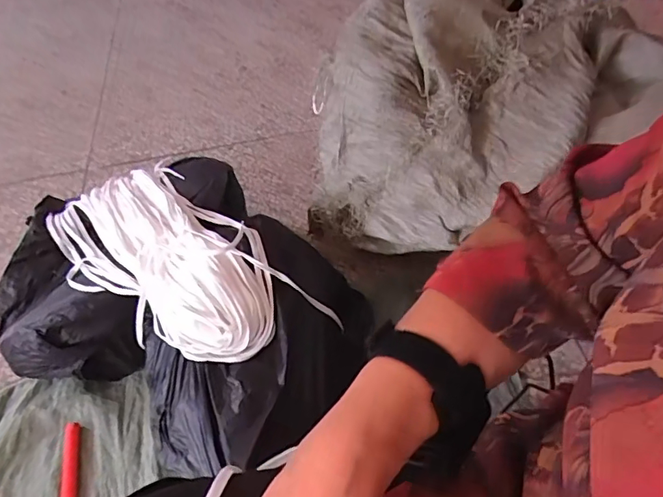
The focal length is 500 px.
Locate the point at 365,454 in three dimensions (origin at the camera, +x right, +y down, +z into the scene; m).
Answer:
(0.016, 0.099, 0.238)

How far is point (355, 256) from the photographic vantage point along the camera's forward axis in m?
0.992

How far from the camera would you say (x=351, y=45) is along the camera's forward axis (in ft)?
2.747

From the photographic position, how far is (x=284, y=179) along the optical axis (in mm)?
1203

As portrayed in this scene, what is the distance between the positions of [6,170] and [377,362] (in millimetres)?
1362

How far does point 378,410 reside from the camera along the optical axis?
9.82 inches

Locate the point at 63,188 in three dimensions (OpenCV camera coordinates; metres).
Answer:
(-0.666, -0.150, 1.234)

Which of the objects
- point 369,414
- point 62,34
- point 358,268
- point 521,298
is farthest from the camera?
point 62,34

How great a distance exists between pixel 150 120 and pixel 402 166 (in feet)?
2.868

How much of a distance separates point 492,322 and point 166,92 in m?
1.394

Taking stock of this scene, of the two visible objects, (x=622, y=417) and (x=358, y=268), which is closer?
(x=622, y=417)

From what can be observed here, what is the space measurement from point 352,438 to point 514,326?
0.366ft

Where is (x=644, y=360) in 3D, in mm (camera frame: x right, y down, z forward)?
(110, 39, 174)

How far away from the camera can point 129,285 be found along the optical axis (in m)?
0.788

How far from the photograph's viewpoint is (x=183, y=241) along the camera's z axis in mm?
766

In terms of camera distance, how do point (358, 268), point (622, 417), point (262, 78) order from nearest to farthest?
point (622, 417), point (358, 268), point (262, 78)

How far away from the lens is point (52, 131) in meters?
1.382

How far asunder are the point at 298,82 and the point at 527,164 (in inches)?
34.85

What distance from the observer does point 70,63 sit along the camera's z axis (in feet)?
5.126

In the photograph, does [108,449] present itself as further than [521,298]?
Yes

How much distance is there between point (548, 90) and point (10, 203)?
1.194m

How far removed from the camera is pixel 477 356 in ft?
0.920

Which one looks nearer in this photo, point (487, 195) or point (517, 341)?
point (517, 341)
